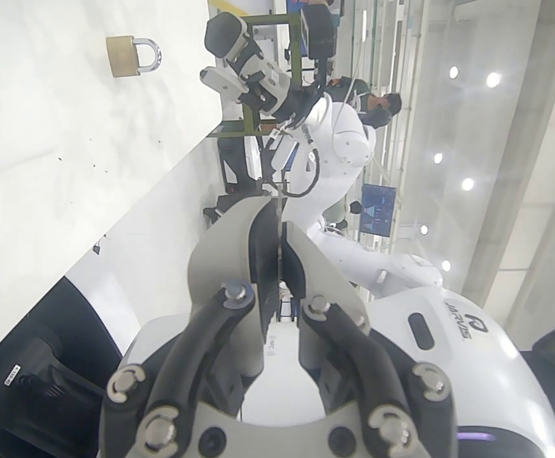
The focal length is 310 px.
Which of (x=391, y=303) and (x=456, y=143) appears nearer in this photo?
(x=391, y=303)

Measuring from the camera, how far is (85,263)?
693 mm

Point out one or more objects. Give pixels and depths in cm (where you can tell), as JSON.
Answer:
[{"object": "key", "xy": [281, 208]}, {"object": "padlock", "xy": [132, 56], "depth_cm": 36.3}]

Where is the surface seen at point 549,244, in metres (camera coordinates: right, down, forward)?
(3.680, 0.207, 3.884)

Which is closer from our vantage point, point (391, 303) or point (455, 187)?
point (391, 303)

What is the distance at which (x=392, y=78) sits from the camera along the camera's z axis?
5158 mm

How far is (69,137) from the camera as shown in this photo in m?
0.31

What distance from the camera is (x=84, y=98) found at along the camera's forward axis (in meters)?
0.33

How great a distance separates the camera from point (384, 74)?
17.126ft

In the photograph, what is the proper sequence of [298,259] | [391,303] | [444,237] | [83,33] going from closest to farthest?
[298,259] → [83,33] → [391,303] → [444,237]

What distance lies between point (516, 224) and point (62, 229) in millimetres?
5177

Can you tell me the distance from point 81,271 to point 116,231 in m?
0.75

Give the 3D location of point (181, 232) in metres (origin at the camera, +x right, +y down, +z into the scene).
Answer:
(-0.628, 0.023, 2.036)

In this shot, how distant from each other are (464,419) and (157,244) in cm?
164.0

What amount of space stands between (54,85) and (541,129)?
4.83m

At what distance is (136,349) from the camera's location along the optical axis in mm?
489

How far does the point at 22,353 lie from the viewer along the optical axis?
0.62 meters

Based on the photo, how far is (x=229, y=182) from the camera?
9.910 ft
